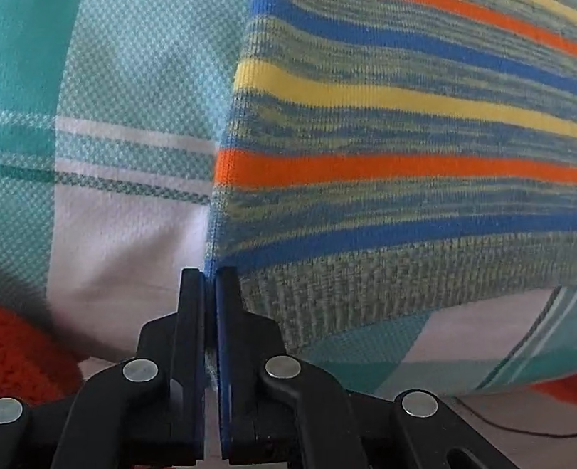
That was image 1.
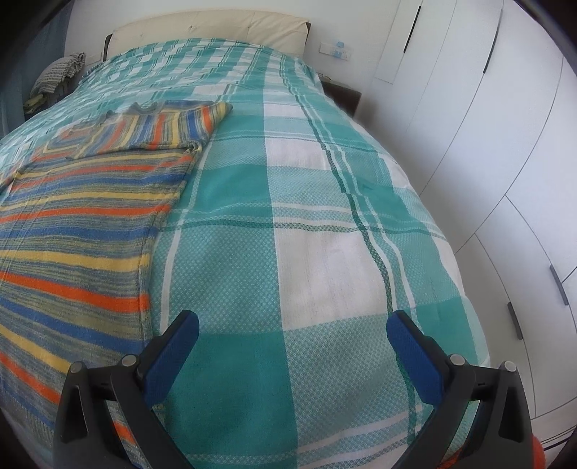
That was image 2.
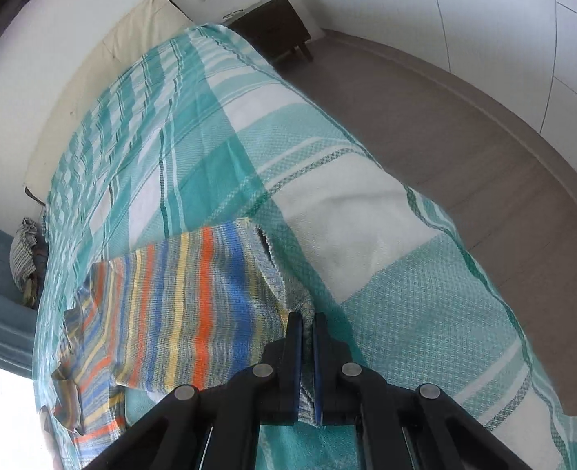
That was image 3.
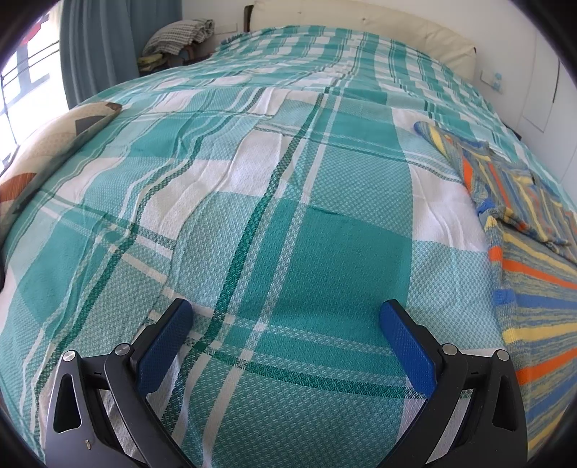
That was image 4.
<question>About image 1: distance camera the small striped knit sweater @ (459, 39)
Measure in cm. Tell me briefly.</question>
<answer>The depth is 17.7 cm.</answer>
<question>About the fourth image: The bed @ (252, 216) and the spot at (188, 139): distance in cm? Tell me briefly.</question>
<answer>Somewhere around 11.8 cm.</answer>
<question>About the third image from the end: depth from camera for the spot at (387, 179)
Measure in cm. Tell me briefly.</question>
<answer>Its depth is about 26.5 cm.</answer>
